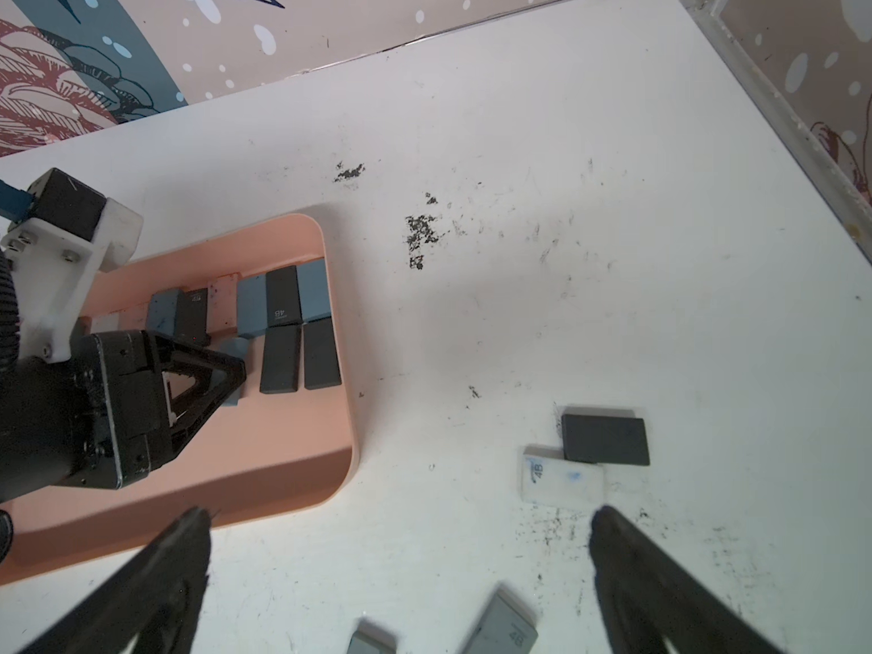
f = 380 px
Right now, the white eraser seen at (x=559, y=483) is 16 cm from the gripper tips.
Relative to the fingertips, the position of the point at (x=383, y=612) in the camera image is lower.
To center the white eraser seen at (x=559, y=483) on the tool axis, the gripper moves 9 cm to the right and 9 cm down.
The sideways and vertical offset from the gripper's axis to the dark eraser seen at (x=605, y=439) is 12 cm to the right and 8 cm down.
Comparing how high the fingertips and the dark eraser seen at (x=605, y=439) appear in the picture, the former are lower.
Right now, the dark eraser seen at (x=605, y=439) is 18 cm from the gripper tips.
